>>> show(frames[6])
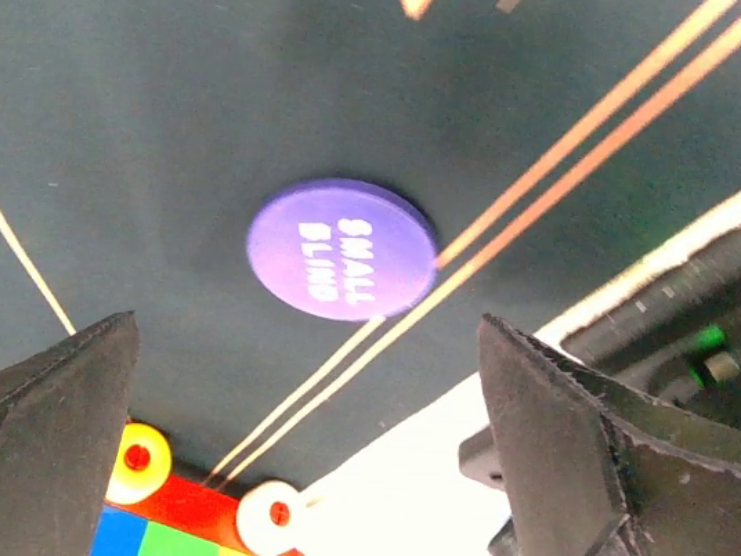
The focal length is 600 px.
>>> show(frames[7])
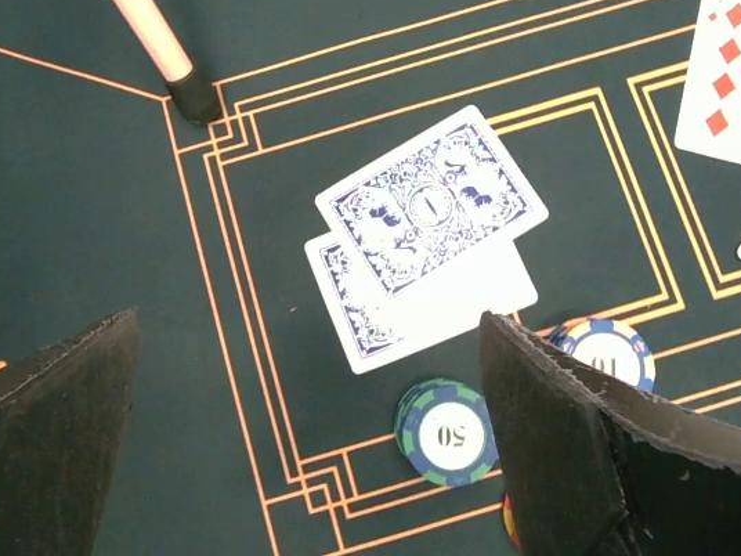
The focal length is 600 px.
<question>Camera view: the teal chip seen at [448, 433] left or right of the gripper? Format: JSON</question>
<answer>{"answer": "right"}</answer>
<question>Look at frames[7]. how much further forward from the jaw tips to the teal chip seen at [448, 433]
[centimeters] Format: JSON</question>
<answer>{"answer_cm": 2}</answer>
